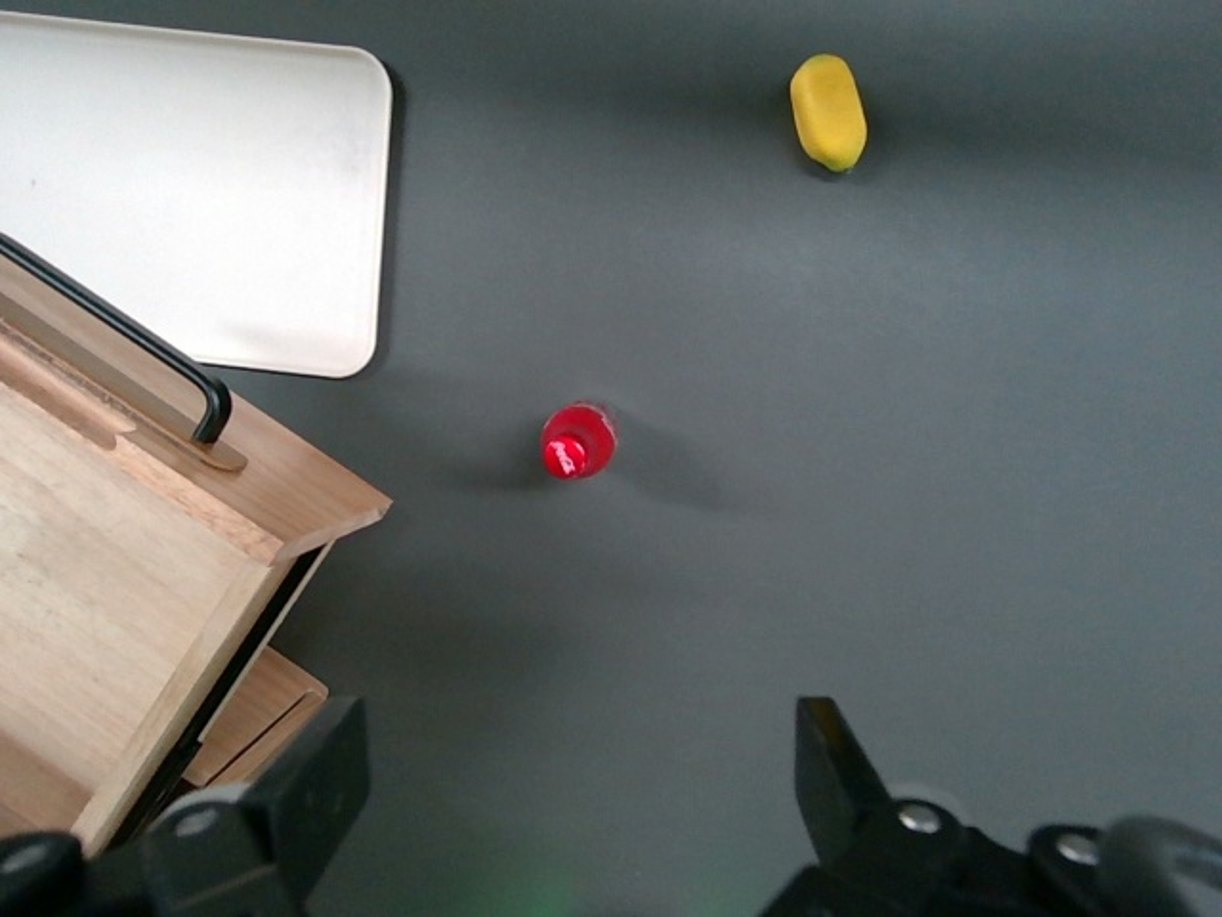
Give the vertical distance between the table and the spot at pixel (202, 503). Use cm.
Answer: Its height is 32.1cm.
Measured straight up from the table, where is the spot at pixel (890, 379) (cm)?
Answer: Its height is 0.0cm.
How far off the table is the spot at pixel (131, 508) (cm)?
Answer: It's 23.6cm up.
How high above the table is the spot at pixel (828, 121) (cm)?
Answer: It's 4.0cm up.
